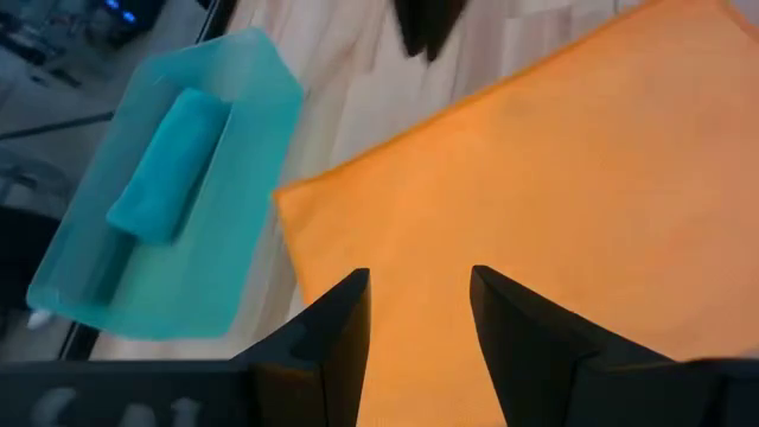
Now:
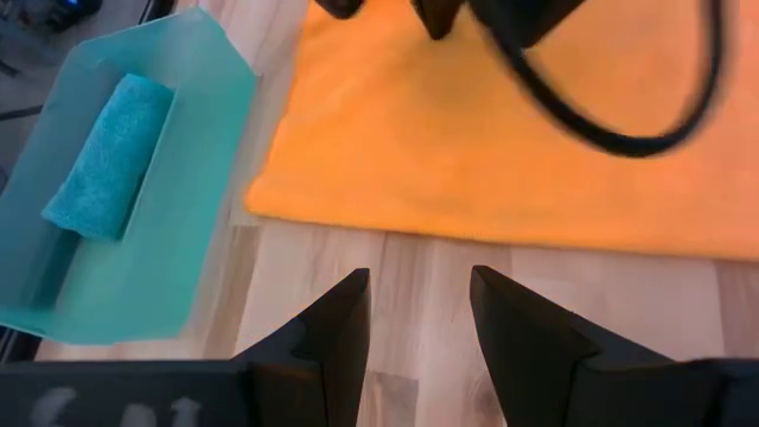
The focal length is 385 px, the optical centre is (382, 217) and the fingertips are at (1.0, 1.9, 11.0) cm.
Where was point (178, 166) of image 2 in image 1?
[231, 176]
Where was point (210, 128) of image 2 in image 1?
[261, 141]
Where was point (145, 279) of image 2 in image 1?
[197, 282]
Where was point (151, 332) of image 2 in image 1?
[198, 333]
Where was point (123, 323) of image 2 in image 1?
[176, 322]
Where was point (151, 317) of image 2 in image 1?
[200, 318]
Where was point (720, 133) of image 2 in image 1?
out of view
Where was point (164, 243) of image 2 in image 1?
[215, 249]
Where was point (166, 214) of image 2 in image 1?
[219, 221]
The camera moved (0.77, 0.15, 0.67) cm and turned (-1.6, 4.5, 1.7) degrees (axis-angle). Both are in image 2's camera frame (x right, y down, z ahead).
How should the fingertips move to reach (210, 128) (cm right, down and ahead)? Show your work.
In image 1: (261, 141)
Lens distortion: small, but the parallax is too slight for a reliable depth
Estimated depth: about 29.7 cm
Right of the camera = (x - centre x) * depth / focal length = (210 - 382) * 29.7 / 385 = -13.3 cm
Down from the camera = (y - centre y) * depth / focal length = (128 - 217) * 29.7 / 385 = -6.9 cm
Offset = (right, down, depth) - fingertips = (-13.3, -6.9, 29.7) - (1.0, 1.9, 11.0) = (-14.3, -8.8, 18.7) cm
Would the fingertips close on that exact spot? no
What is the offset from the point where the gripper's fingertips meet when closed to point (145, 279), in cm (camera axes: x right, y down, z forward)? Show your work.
In image 1: (197, 282)
Lens distortion: small, but the parallax is too slight for a reliable depth
Estimated depth: about 25.0 cm
Right of the camera: about -15.6 cm
Down from the camera: about 4.1 cm
Offset = (right, down, depth) - fingertips = (-15.6, 4.1, 25.0) - (1.0, 1.9, 11.0) = (-16.6, 2.2, 14.0) cm
Would the fingertips close on that exact spot? no
